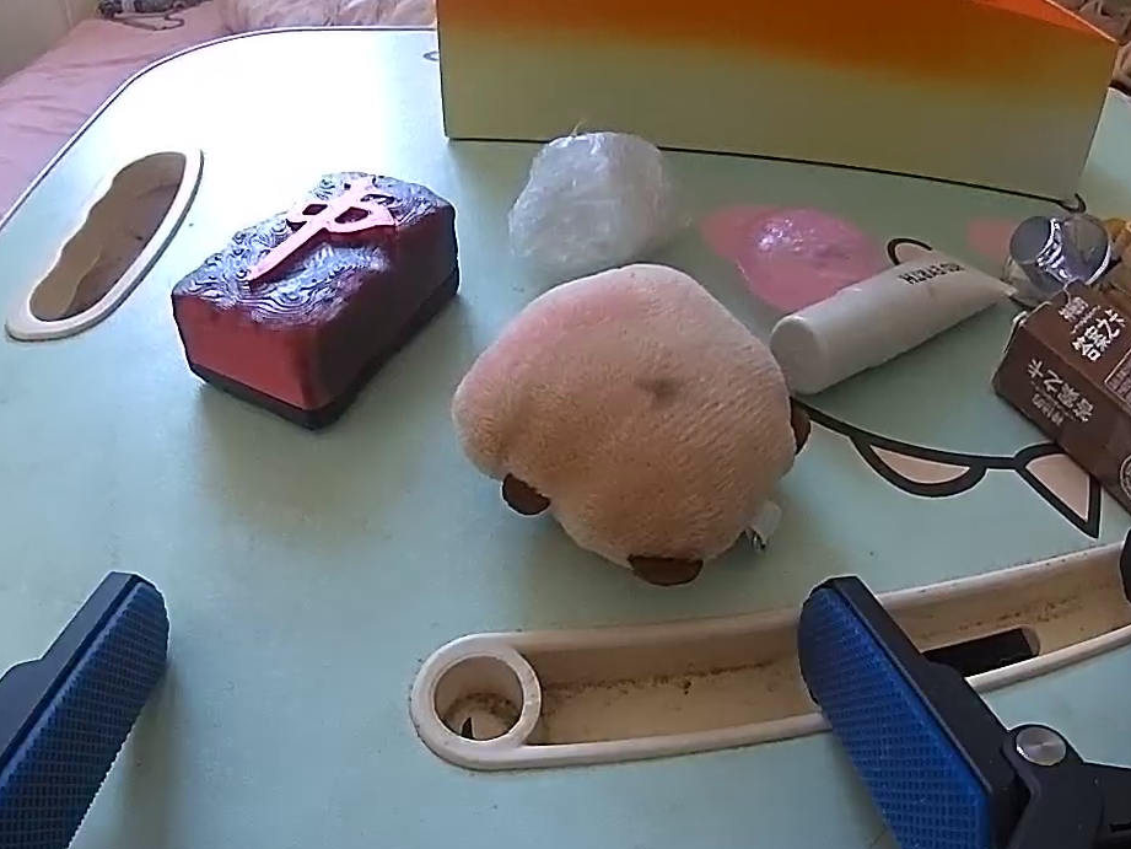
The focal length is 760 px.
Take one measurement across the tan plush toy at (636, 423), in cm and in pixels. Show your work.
Physical span ≈ 5.6 cm
Edge pixels: (517, 314), (767, 543)
Apparent span = √((767 − 517)² + (543 − 314)²) = 339 px
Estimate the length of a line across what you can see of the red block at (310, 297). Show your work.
Physical span ≈ 6.3 cm
Edge pixels: (220, 388), (424, 184)
Apparent span = √((424 − 220)² + (388 − 184)²) = 288 px
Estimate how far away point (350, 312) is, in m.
0.14
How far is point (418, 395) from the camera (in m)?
0.15
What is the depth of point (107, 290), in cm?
19.3
